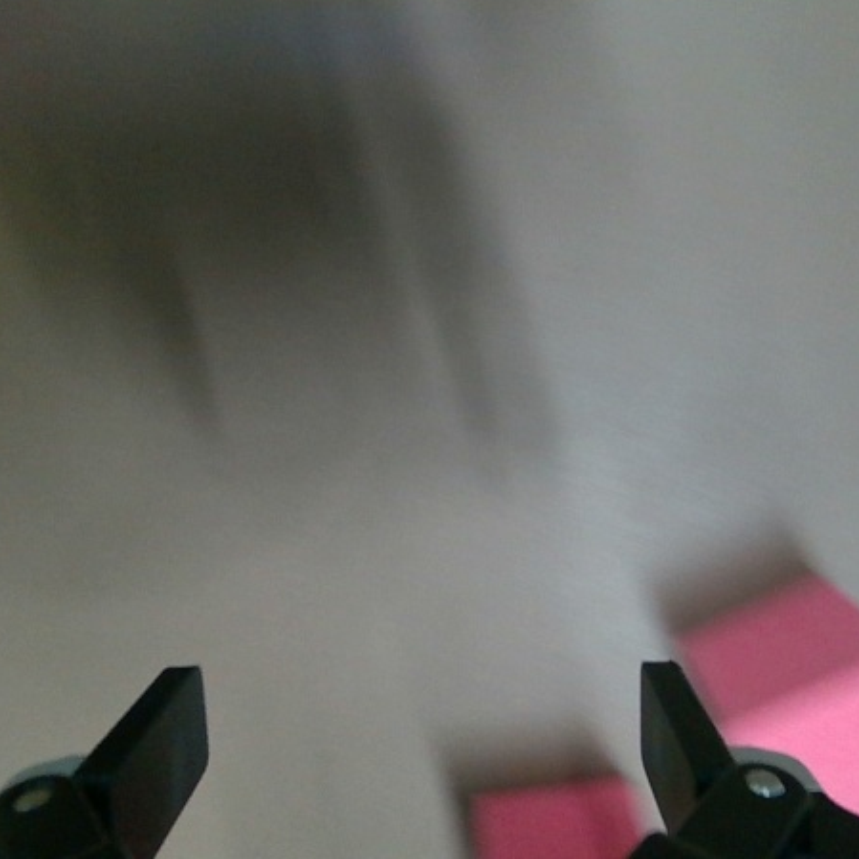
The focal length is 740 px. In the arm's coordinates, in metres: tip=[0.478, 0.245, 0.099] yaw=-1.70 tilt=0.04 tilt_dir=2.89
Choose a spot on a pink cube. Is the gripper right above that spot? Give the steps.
Pink cube: at (798, 676)
Spot straight below the gripper: (441, 523)
Gap right in the image ≈ 0.113 m
Gap up in the image ≈ -0.037 m
Image right, in the arm's axes = (cos(yaw), sin(yaw)) = (cos(-1.70), sin(-1.70)) = (-0.129, -0.992)
Image up, in the arm's axes = (-sin(yaw), cos(yaw)) = (0.992, -0.129)
Move = gap right · image right + gap up · image up = 0.113 · (-0.129, -0.992) + (-0.037) · (0.992, -0.129) = (-0.051, -0.107) m
Goal = tip + move = (0.478, 0.245) + (-0.051, -0.107) = (0.427, 0.138) m
Distance to move = √((-0.051)² + (-0.107)²) = 0.119 m
Lined up (within 0.02 m)? 0.119 ≥ 0.02, so no
